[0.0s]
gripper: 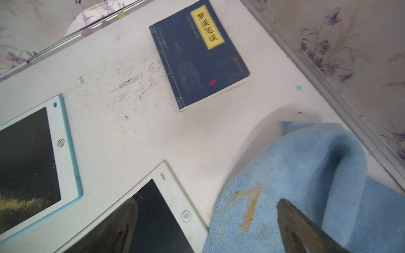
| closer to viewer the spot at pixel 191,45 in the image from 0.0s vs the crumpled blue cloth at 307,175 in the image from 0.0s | The crumpled blue cloth at 307,175 in the image from 0.0s |
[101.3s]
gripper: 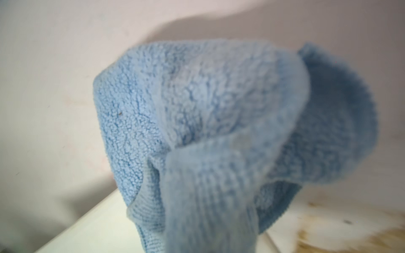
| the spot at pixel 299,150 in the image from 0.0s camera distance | 20.5 centimetres |
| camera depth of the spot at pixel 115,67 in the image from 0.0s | 27.9 centimetres |
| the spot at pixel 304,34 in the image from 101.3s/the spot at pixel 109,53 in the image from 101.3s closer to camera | The spot at pixel 304,34 in the image from 101.3s |
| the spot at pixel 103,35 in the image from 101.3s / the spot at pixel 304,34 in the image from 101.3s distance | 13.8 centimetres |
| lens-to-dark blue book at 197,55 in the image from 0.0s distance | 25.7 centimetres |
